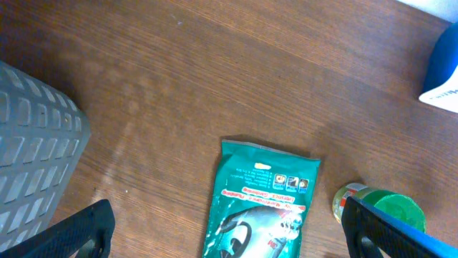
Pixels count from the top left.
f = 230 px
To move the green-lidded jar toward the frame edge it is already nearest, should the wrist yaw left or right?
=> left
To slide the green-lidded jar toward the centre of the photo, which side of it should you push on, right or left?
=> right
If a tag for the gripper must sit beside it facing away from the green packet seen at (266,176), should it go on the gripper's right or left side?
=> left
